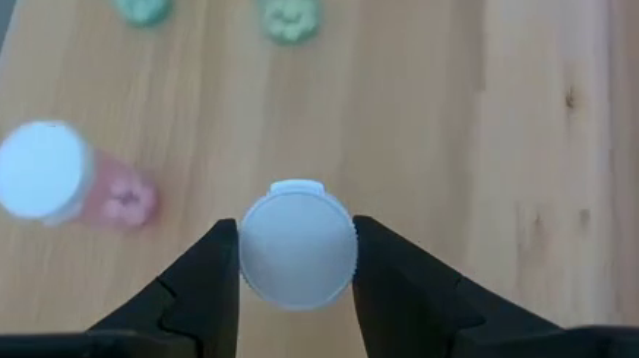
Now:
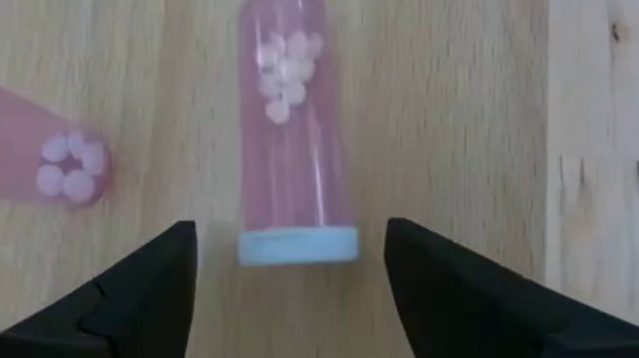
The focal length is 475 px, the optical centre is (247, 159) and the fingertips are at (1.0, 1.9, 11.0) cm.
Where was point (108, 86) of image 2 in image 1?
[158, 142]
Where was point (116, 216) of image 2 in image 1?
[159, 237]
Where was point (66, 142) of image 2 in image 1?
[128, 184]
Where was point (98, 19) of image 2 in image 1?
[152, 90]
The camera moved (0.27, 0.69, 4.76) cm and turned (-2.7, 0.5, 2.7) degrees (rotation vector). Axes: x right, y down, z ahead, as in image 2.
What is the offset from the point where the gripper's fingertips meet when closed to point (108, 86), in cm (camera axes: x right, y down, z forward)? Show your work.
Same point in image 1: (158, 142)
Lens distortion: small
With the camera's turn undone = (158, 142) rotated by (2.7, -0.5, -2.7) degrees = (152, 124)
Parallax in x = 152 - 108 = 44 px
Pixels from centre = 152 - 247 = -95 px
Depth = (focal length * move right - pixels from centre * move ahead) / parallax = (475 * 0.27 - (-95) * 4.76) / 44 = (128.25 - (-452.2)) / 44 = 580.45 / 44 = 13.2 cm
Right of the camera = (x - centre x) * depth / focal length = (108 - 247) * 13.2 / 475 = -3.9 cm
Down from the camera = (y - centre y) * depth / focal length = (86 - 159) * 13.2 / 475 = -2.0 cm
From the fingertips = (right, down, depth) - fingertips = (-3.9, -2.0, 13.2) - (1.0, 1.9, 11.0) = (-4.9, -3.9, 2.2) cm
Would the fingertips close on that exact spot? no
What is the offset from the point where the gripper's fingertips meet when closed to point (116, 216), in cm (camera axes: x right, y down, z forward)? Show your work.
Same point in image 1: (159, 237)
Lens distortion: small
With the camera's turn undone = (159, 237) rotated by (2.7, -0.5, -2.7) degrees = (159, 218)
Parallax in x = 159 - 116 = 43 px
Pixels from centre = 159 - 247 = -88 px
Depth = (focal length * move right - pixels from centre * move ahead) / parallax = (475 * 0.27 - (-88) * 4.76) / 43 = (128.25 - (-418.88)) / 43 = 547.13 / 43 = 12.7 cm
Right of the camera = (x - centre x) * depth / focal length = (116 - 247) * 12.7 / 475 = -3.5 cm
Down from the camera = (y - centre y) * depth / focal length = (216 - 159) * 12.7 / 475 = 1.5 cm
From the fingertips = (right, down, depth) - fingertips = (-3.5, 1.5, 12.7) - (1.0, 1.9, 11.0) = (-4.5, -0.4, 1.7) cm
Would the fingertips close on that exact spot? no
